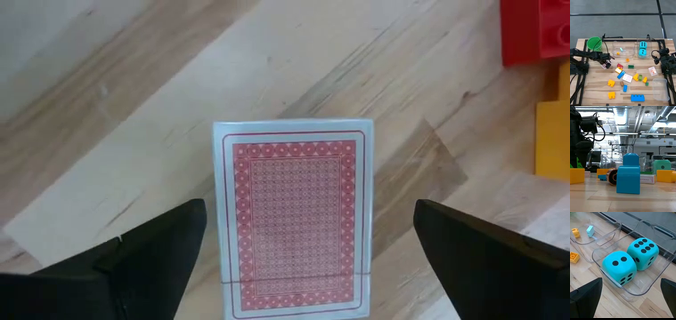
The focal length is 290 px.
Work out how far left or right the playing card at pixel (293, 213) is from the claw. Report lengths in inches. Left: 0.3 in.
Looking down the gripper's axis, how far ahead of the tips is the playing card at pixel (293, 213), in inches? 0.4 in.
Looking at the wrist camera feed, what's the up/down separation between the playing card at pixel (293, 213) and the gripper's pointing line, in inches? Down: 0.3 in.
